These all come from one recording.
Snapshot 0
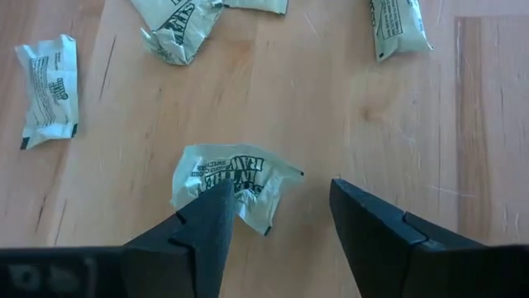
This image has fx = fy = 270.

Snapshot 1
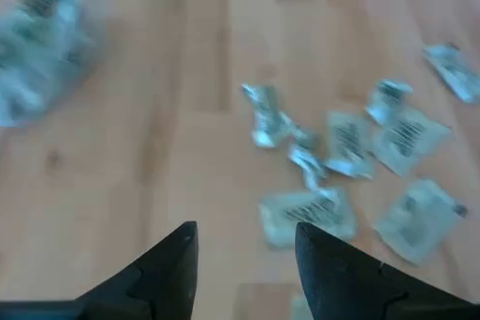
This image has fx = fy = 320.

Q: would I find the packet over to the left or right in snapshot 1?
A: Right.
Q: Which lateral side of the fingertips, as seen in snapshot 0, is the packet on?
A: Left.
